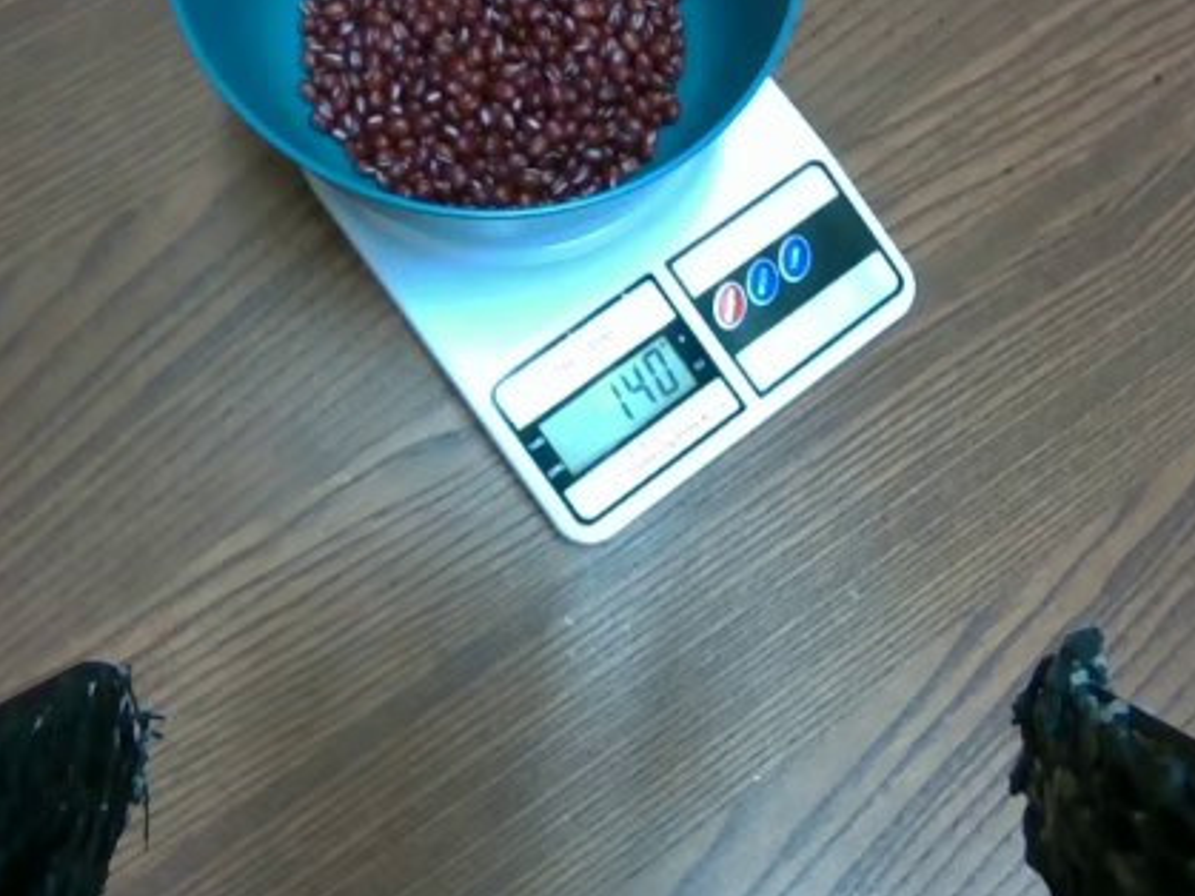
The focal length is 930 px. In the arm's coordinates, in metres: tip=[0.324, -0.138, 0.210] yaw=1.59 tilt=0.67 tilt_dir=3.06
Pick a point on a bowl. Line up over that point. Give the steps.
Bowl: pixel (232, 47)
Spot straight below the gripper: (537, 628)
Error right in the image ≈ -0.087 m
Error up in the image ≈ 0.154 m
Image right, in the arm's axes = (cos(yaw), sin(yaw)) = (cos(1.59), sin(1.59)) = (-0.019, 1.000)
Image up, in the arm's axes = (-sin(yaw), cos(yaw)) = (-1.000, -0.019)
Move = error right * image right + error up * image up = -0.087 * (-0.019, 1.000) + 0.154 * (-1.000, -0.019) = (-0.152, -0.090) m
New position = tip + move = (0.324, -0.138) + (-0.152, -0.090) = (0.172, -0.228) m
Distance to move = sqrt((-0.152)^2 + (-0.090)^2) = 0.177 m
Lined up already (within 0.02 m)? 0.177 >= 0.02, so no
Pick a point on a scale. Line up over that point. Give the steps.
Scale: pixel (819, 201)
Spot straight below the gripper: (537, 628)
Error right in the image ≈ 0.093 m
Error up in the image ≈ 0.144 m
Image right, in the arm's axes = (cos(yaw), sin(yaw)) = (cos(1.59), sin(1.59)) = (-0.019, 1.000)
Image up, in the arm's axes = (-sin(yaw), cos(yaw)) = (-1.000, -0.019)
Move = error right * image right + error up * image up = 0.093 * (-0.019, 1.000) + 0.144 * (-1.000, -0.019) = (-0.146, 0.090) m
New position = tip + move = (0.324, -0.138) + (-0.146, 0.090) = (0.178, -0.048) m
Distance to move = sqrt((-0.146)^2 + 0.090^2) = 0.172 m
Lined up already (within 0.02 m)? 0.172 >= 0.02, so no
